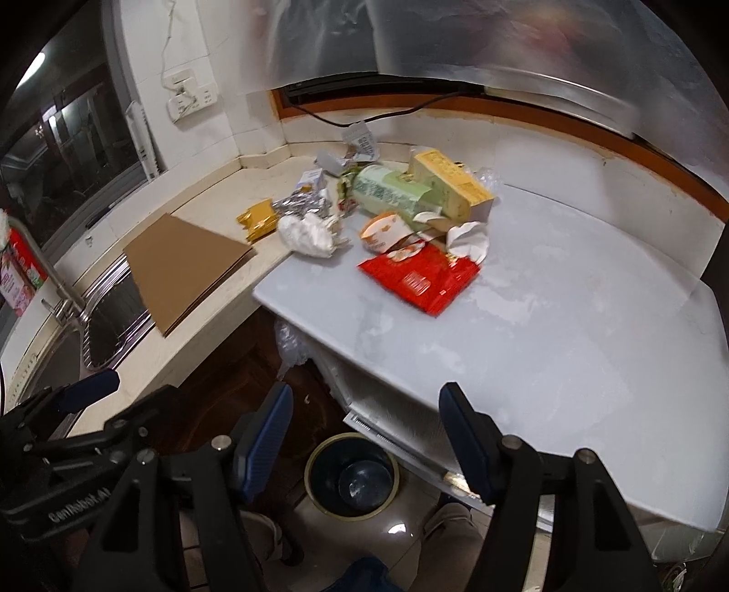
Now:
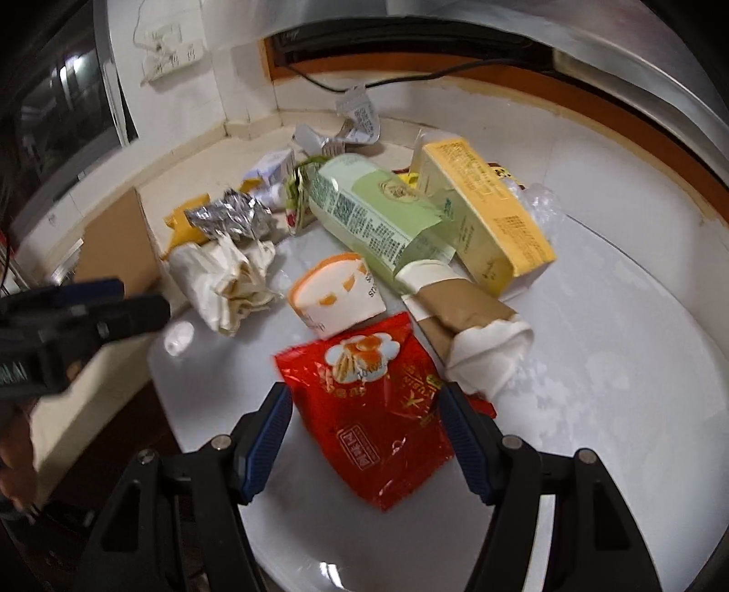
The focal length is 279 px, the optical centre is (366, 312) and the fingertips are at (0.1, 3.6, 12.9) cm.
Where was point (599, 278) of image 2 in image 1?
[537, 214]
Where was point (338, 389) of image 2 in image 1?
[398, 263]
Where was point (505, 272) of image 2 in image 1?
[467, 207]
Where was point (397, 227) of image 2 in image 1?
[411, 194]
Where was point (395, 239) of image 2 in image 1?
[411, 199]
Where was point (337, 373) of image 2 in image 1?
[396, 258]
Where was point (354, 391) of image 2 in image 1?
[406, 261]
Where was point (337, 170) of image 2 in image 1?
[370, 173]
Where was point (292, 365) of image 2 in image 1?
[369, 264]
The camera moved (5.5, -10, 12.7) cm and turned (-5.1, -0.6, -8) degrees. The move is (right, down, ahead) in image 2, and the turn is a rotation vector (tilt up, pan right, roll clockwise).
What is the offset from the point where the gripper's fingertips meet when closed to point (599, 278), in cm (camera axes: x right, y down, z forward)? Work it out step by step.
Match in image 1: (537, 214)
Lens distortion: too large to triangulate
Estimated depth ~ 18.2 cm
Right of the camera ~ 20.8 cm
Down from the camera ~ -3.0 cm
From the fingertips = (right, down, depth) - fingertips = (20.8, -3.0, 18.2) - (0.1, 3.6, 12.9) = (20.7, -6.6, 5.3) cm
Between the fingers? no
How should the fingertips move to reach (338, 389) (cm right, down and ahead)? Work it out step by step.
Match in image 1: (398, 263)
Lens distortion: small
With the camera's turn undone = (398, 263) rotated by (5.1, 0.6, 8) degrees = (410, 242)
Parallax in y = 242 - 389 = -147 px
Pixels from centre = 242 - 312 = -70 px
Depth = (focal length * move down - pixels from centre * move ahead) / parallax = (279 * (-10) - (-70) * 12.7) / (-147) = (-2790 - (-889)) / (-147) = -1901 / (-147) = 12.9 cm
Right of the camera = (x - centre x) * depth / focal length = (338 - 366) * 12.9 / 279 = -1.3 cm
Down from the camera = (y - centre y) * depth / focal length = (389 - 312) * 12.9 / 279 = 3.6 cm
From the fingertips = (right, down, depth) - fingertips = (-1.3, 3.6, 12.9) - (0.1, 3.6, 12.9) = (-1.4, 0.0, 0.0) cm
Between the fingers? yes
